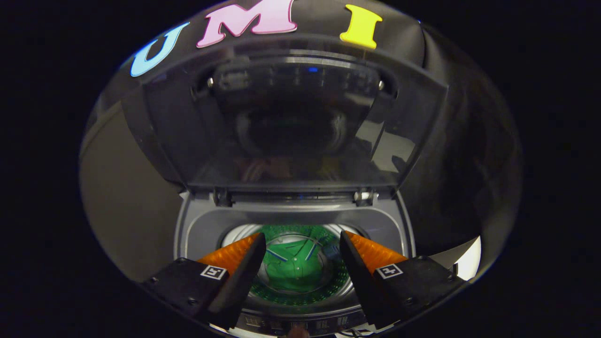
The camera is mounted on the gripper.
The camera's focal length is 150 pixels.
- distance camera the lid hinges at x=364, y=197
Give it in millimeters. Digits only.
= 255
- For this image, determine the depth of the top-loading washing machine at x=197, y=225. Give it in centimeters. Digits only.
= 20.3
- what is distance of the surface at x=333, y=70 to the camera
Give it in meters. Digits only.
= 0.115
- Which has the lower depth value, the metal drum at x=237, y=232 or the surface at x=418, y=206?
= metal drum at x=237, y=232
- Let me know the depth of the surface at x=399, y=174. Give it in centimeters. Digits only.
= 23.6
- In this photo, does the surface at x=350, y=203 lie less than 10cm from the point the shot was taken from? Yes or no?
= No.
